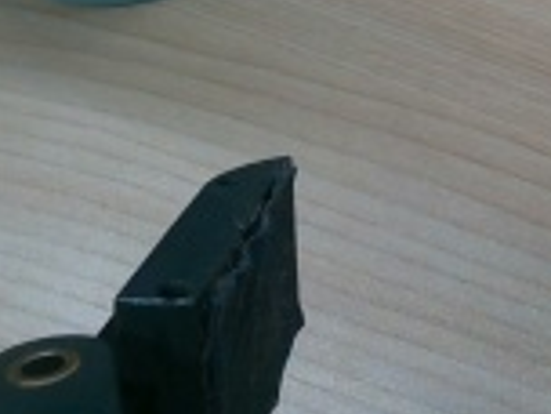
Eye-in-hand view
Which is the more faraway one, the surface at (219,5) or the surface at (353,295)?
Answer: Between the surface at (219,5) and the surface at (353,295), the more distant from the lens is the surface at (219,5).
I want the depth gap: how far behind the surface at (85,295) is the surface at (284,19)?
Answer: Depth-wise, the surface at (284,19) exceeds the surface at (85,295) by 33 mm.
How much distance separates the camera from the surface at (313,310)?
Answer: From where the picture was taken, the surface at (313,310) is about 159 mm away.
